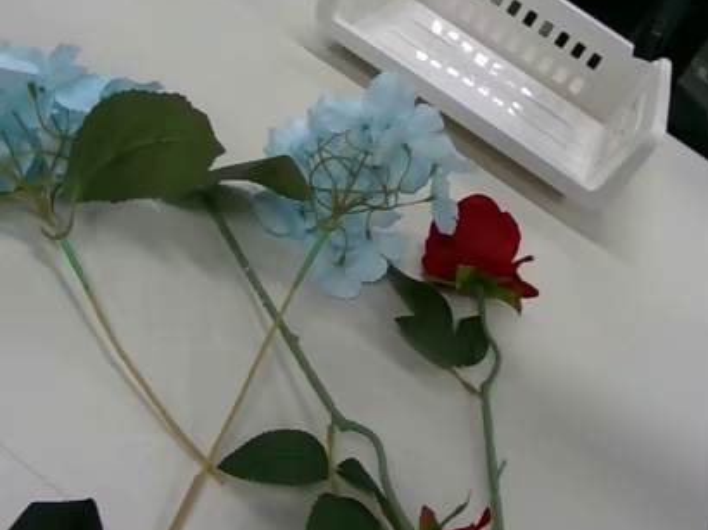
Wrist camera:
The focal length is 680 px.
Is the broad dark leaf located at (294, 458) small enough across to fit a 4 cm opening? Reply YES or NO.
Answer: YES.
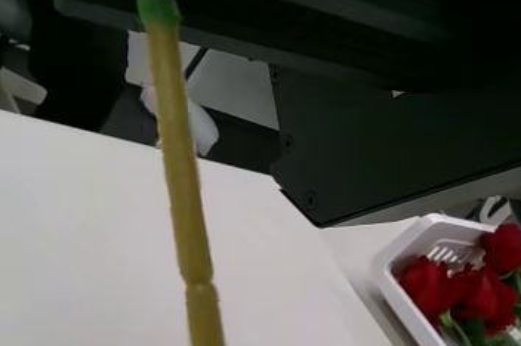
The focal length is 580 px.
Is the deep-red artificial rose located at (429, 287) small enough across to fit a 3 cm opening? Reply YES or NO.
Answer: NO.
